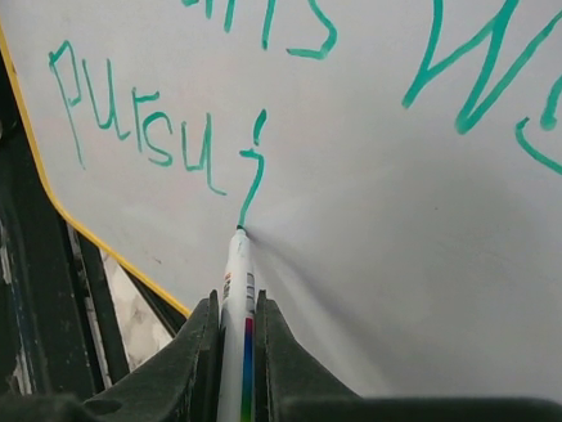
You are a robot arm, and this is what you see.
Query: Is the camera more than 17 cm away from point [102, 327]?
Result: yes
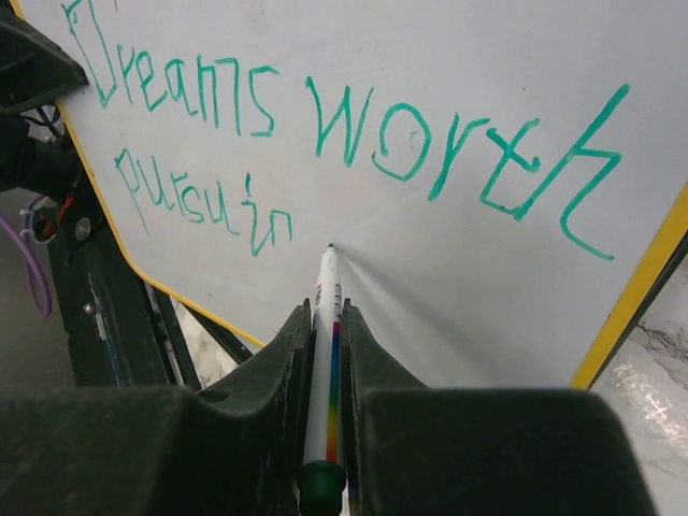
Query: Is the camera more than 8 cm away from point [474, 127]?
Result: yes
